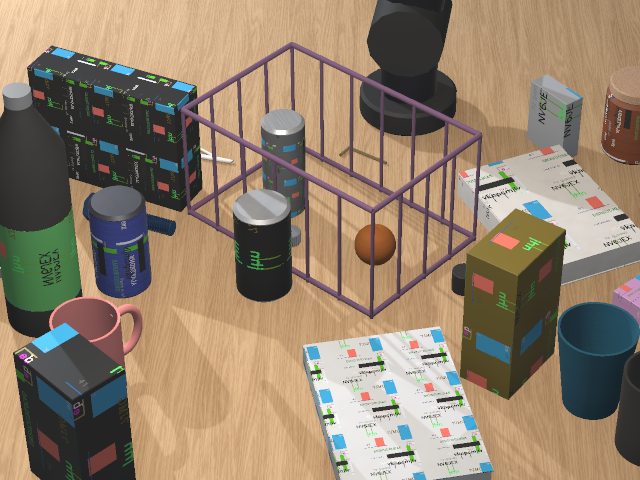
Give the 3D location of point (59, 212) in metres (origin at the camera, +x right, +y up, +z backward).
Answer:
(-0.285, 0.030, -1.994)

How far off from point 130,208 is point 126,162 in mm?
196

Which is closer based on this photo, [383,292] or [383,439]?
[383,439]

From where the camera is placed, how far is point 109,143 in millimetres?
2254

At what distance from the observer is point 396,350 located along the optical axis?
202.7cm

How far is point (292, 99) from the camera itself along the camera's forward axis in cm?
232.8

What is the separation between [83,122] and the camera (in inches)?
88.72

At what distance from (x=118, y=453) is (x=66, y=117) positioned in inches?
22.17

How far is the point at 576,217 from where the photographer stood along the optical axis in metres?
2.200

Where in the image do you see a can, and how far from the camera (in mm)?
(120, 241), 2081 mm

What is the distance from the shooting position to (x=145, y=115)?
7.210 feet

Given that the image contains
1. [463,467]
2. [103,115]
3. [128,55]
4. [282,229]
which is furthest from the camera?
[128,55]

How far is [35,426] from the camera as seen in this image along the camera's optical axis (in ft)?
6.091

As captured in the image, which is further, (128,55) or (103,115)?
(128,55)

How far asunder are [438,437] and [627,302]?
0.315m

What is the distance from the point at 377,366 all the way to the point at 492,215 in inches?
11.91

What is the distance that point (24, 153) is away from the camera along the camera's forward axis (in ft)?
6.355

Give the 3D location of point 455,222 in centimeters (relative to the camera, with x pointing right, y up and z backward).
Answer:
(16.7, 2.2, -224.8)

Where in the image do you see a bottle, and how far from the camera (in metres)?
(34, 216), 1.977 metres
